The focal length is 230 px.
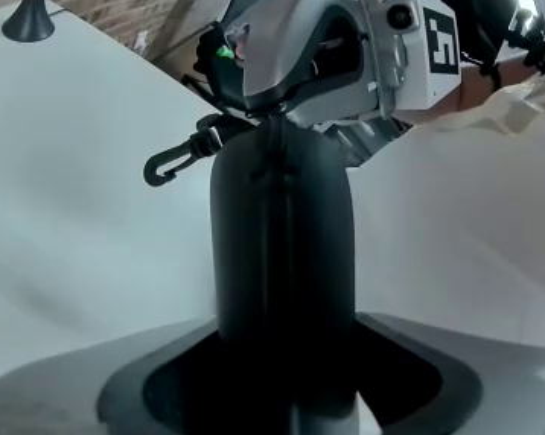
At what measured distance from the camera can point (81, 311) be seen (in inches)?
7.84

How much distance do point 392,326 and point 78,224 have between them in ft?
1.026

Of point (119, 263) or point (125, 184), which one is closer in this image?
point (119, 263)

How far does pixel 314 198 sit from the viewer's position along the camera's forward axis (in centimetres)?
8.6

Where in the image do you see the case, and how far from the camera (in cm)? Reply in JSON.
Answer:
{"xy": [282, 230], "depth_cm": 7.9}

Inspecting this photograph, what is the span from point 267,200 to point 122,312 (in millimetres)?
253

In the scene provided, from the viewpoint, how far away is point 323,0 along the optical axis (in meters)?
0.090

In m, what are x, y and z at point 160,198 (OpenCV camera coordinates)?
(-0.163, -0.026, 0.316)

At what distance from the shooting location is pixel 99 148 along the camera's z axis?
272mm

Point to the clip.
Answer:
(174, 155)

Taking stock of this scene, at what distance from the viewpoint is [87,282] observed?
21.5cm

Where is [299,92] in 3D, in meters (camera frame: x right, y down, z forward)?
(0.011, -0.055, 0.090)

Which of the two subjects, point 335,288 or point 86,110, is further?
point 86,110

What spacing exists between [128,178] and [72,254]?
0.126 m

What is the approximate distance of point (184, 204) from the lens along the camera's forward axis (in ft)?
1.124

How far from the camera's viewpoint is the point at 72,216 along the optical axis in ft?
0.733

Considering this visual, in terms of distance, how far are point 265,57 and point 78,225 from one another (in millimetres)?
276

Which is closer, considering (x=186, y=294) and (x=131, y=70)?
(x=186, y=294)

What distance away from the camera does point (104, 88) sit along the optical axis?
0.980ft
